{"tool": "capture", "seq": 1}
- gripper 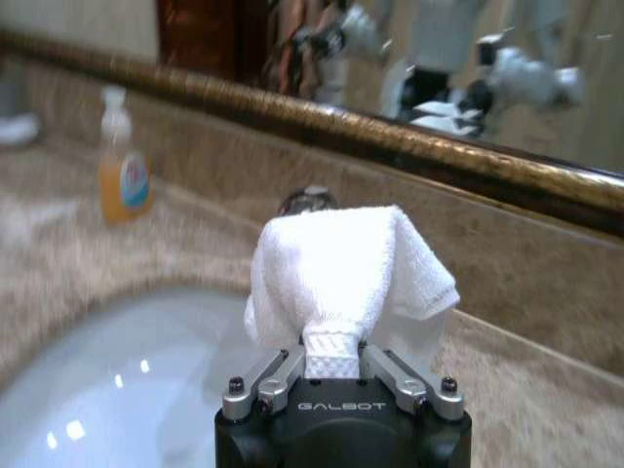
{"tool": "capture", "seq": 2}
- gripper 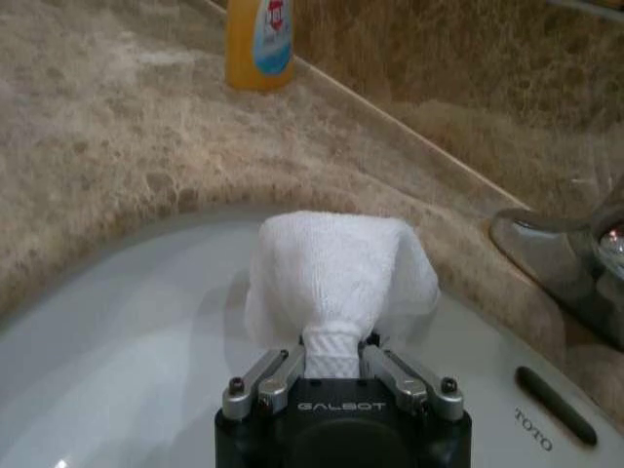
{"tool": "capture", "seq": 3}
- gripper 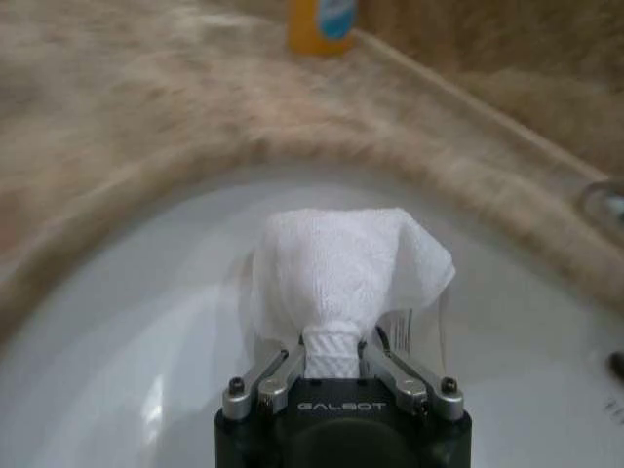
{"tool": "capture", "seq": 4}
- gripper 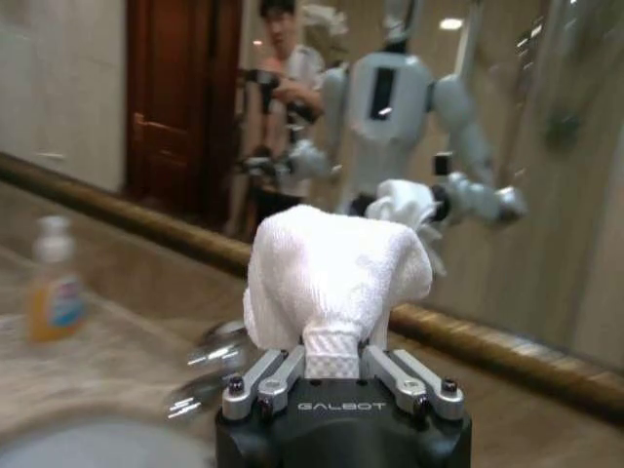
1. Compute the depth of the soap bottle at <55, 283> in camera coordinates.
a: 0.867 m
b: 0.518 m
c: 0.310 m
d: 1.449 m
b
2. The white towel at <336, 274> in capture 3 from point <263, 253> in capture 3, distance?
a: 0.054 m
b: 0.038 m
a
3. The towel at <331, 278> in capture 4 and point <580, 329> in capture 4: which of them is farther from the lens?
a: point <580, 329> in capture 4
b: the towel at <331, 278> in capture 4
a
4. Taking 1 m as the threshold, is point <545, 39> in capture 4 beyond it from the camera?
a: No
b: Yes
b
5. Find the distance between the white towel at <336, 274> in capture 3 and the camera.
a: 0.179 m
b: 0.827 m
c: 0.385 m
a
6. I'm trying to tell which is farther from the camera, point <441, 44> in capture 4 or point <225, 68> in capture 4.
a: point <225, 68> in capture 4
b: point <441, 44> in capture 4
b
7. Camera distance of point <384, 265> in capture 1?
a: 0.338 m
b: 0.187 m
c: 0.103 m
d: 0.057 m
b
